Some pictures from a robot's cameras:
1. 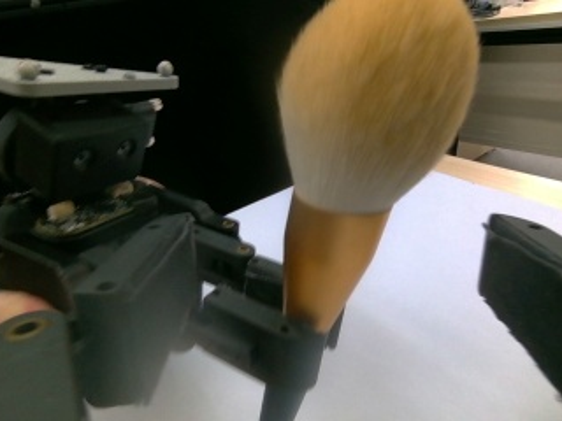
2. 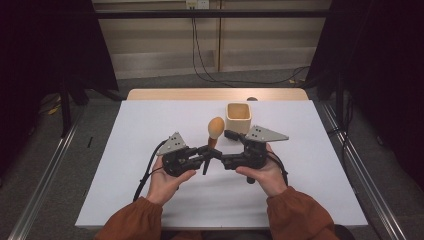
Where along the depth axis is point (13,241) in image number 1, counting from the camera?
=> Approx. 0.138 m.
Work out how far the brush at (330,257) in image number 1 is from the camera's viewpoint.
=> Approx. 0.102 m.
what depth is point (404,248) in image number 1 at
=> Approx. 0.367 m.
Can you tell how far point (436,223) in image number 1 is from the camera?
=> Approx. 0.392 m.
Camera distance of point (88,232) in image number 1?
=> Approx. 0.144 m.
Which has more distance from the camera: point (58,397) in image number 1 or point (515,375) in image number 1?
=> Point (515,375) in image number 1.
